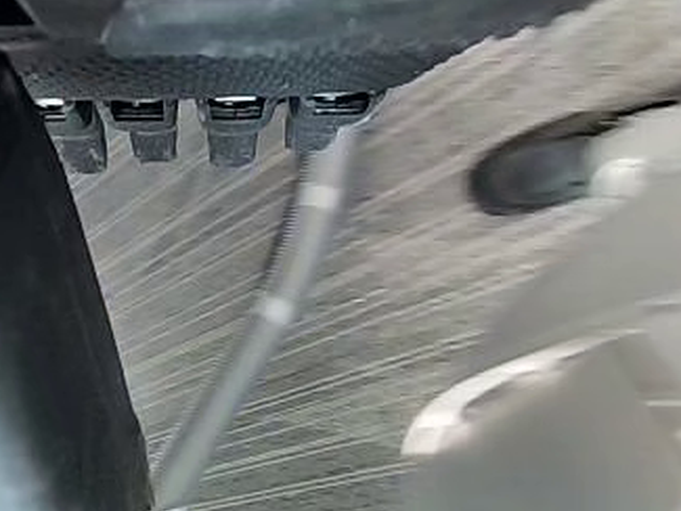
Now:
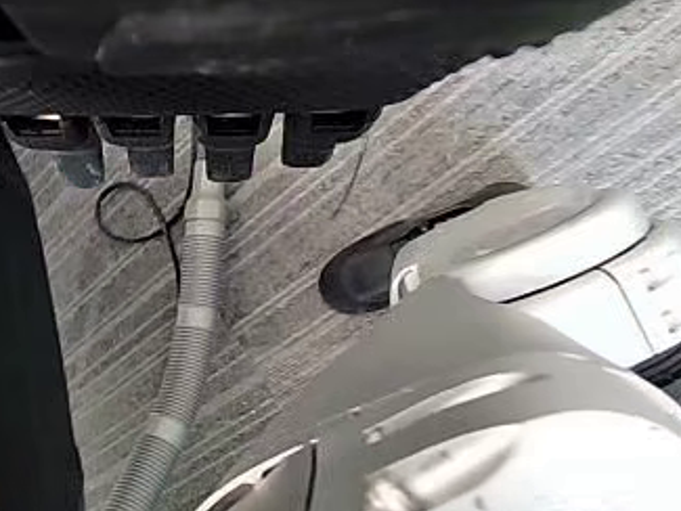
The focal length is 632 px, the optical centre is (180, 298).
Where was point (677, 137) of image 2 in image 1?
out of view
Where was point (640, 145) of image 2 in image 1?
out of view
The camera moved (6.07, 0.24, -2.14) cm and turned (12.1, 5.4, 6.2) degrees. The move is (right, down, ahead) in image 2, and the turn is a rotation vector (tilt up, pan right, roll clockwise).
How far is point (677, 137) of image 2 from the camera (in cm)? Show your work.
In image 1: out of view, so can't triangulate
Depth by eye: about 52.8 cm
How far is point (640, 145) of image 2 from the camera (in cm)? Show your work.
In image 1: out of view, so can't triangulate
Depth by eye: about 54.0 cm
